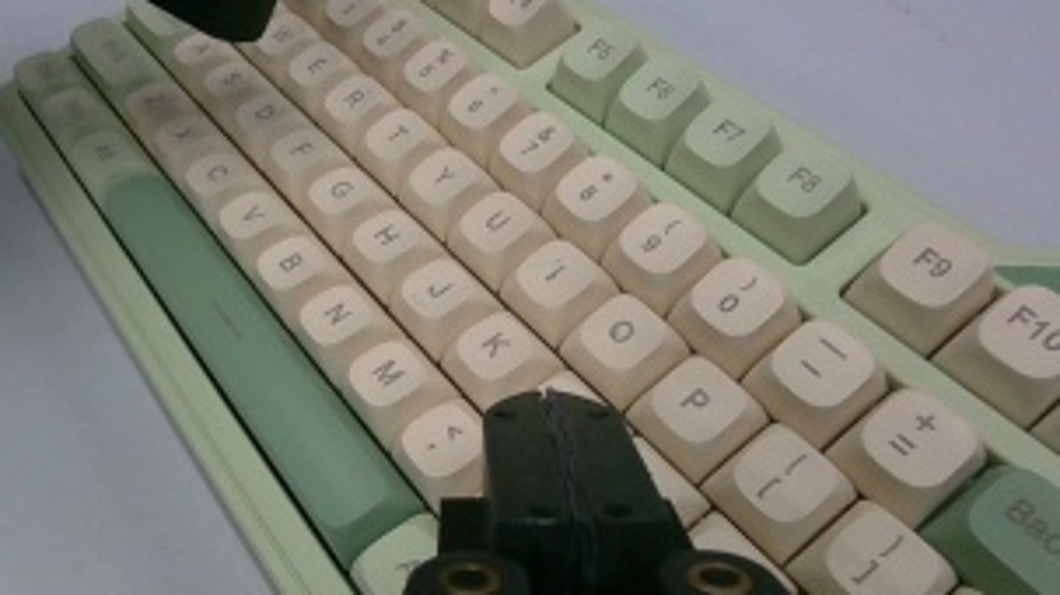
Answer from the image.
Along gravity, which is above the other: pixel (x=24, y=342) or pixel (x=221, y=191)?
Pixel (x=221, y=191).

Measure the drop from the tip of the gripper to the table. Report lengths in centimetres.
4.7 cm.

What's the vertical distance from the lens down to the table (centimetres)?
14.8 cm.

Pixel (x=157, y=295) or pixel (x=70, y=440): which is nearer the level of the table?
Pixel (x=70, y=440).

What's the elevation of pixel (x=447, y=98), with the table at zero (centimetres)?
3.1 cm.

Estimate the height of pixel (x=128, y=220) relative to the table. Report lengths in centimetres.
2.7 cm.

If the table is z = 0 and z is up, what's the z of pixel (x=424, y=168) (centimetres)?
3.1 cm.

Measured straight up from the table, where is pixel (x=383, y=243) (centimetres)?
3.0 cm.

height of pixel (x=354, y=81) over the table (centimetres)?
3.1 cm.

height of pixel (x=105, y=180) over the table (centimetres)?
2.7 cm.

